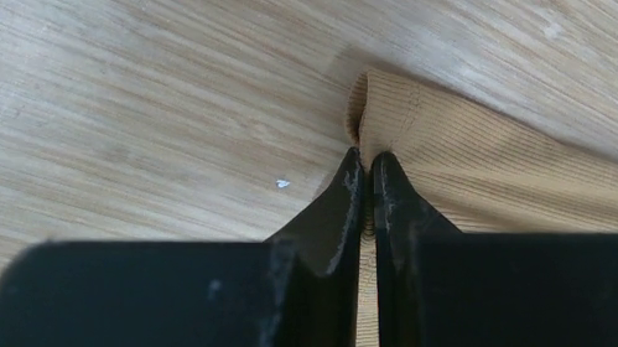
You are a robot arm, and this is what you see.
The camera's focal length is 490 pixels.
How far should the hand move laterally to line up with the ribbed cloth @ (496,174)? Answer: 4.2 centimeters to the right
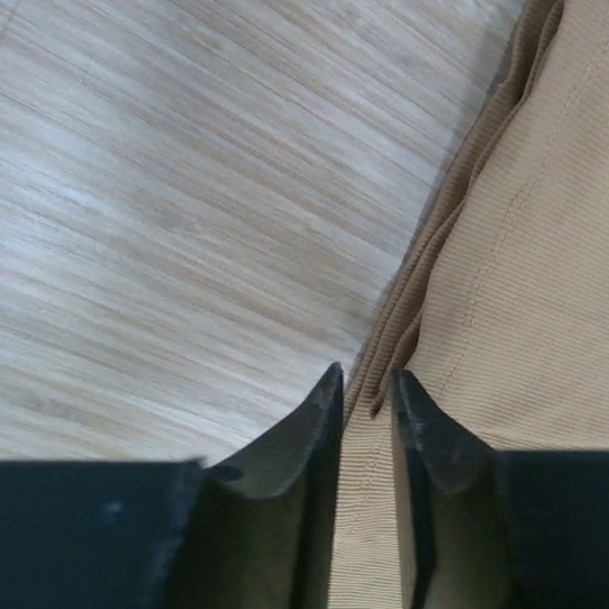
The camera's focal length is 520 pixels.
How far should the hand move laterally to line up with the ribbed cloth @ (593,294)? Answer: 7.6 centimeters to the right
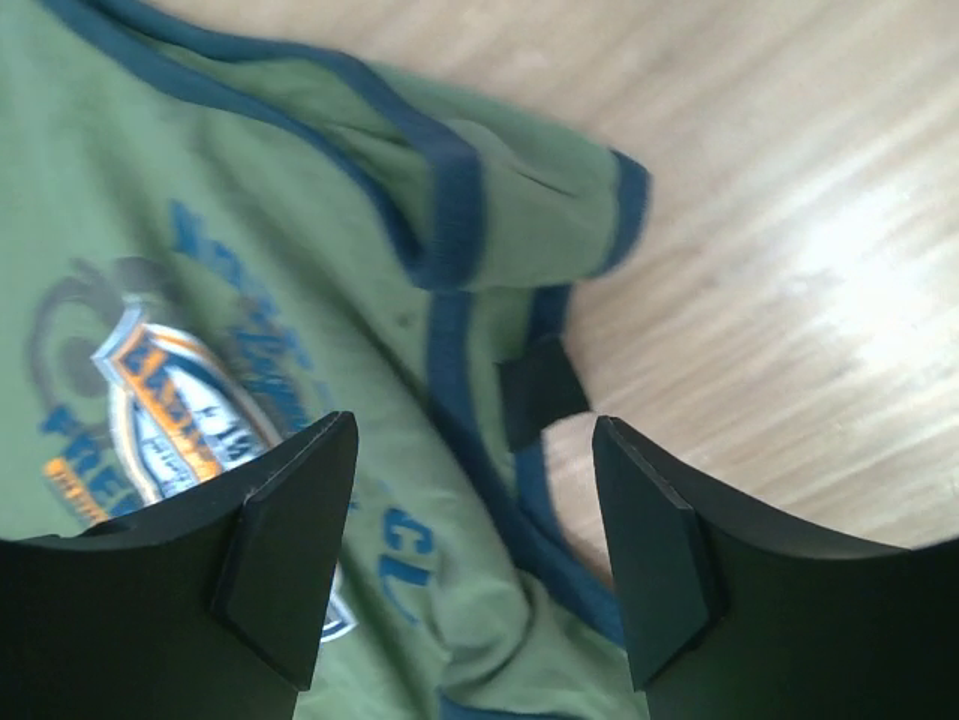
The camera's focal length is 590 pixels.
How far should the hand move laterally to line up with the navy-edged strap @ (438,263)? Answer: 1.1 centimeters to the left
